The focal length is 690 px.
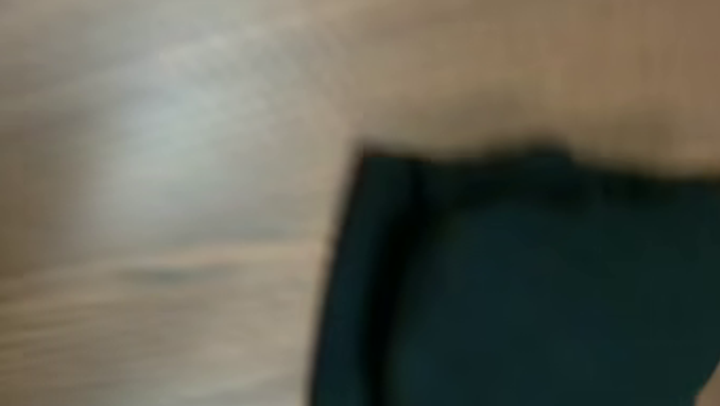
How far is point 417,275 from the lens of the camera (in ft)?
1.063

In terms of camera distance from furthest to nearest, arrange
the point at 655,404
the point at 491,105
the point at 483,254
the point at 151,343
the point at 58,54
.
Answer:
1. the point at 655,404
2. the point at 491,105
3. the point at 483,254
4. the point at 151,343
5. the point at 58,54

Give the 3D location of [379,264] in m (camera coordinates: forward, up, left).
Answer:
(0.329, -0.030, -0.008)

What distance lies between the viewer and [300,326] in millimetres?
322

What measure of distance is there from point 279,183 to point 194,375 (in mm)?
96

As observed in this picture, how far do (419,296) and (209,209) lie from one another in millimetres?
105

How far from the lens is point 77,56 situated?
27.8 cm

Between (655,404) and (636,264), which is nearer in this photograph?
(636,264)

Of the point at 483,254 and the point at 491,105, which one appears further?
the point at 491,105

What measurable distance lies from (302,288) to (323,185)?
48mm

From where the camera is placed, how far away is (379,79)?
0.327 metres

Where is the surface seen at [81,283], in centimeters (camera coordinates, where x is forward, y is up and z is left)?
(28.4, -3.4, 11.9)

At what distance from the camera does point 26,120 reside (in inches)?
10.73

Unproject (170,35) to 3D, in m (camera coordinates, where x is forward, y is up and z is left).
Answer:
(0.291, 0.070, 0.080)

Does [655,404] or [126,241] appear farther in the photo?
[655,404]

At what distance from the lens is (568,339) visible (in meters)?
0.353

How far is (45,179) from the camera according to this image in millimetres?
277

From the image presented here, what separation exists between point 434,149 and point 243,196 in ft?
0.315

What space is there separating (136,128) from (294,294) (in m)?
0.102

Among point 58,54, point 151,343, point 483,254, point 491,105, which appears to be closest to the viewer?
point 58,54

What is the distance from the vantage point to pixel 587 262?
1.128 ft

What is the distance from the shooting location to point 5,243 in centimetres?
27.2

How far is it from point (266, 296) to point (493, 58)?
158mm
